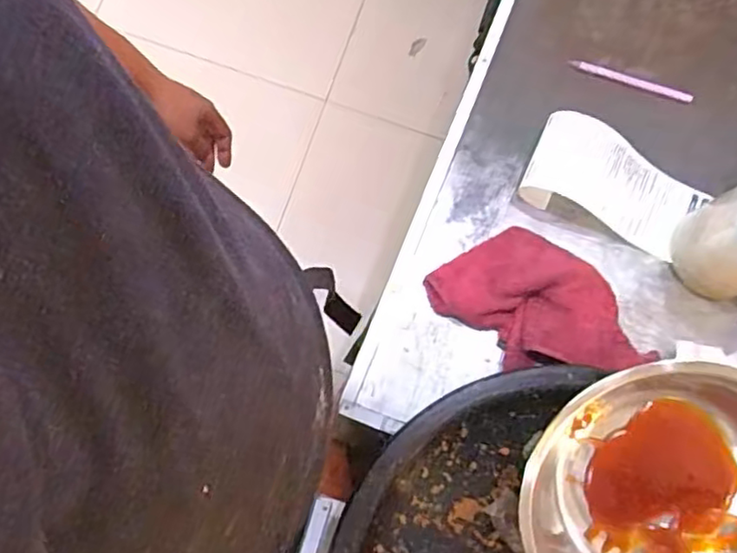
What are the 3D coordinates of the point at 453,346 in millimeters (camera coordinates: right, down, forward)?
(78, 64, 581)

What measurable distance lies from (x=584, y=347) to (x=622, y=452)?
0.314ft

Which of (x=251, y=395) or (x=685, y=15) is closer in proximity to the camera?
(x=251, y=395)

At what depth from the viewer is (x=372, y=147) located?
57.91 inches

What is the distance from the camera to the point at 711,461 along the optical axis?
498mm

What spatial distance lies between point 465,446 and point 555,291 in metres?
0.159

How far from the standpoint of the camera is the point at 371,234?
1500mm

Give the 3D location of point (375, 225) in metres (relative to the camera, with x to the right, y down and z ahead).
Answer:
(0.015, -0.119, 1.496)

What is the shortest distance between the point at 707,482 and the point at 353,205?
1.102 meters

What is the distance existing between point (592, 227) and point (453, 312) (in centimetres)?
15.6

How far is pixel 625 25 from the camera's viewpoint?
0.657 m

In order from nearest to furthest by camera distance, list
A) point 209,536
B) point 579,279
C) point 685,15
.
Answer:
point 209,536 → point 579,279 → point 685,15

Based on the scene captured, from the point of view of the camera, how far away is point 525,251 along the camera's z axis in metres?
0.569

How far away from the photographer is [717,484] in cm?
49.9

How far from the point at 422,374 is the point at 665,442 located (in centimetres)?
20.5

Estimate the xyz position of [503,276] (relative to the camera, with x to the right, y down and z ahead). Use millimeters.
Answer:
(120, 0, 567)

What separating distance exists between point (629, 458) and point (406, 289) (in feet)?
0.775

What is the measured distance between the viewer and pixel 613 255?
23.79 inches

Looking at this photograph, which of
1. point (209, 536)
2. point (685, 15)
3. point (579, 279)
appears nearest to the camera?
point (209, 536)

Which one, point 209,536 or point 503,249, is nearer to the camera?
point 209,536

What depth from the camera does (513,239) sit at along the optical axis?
0.580 meters

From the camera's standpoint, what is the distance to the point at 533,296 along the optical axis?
0.566 meters

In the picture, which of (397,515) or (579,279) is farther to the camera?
(579,279)
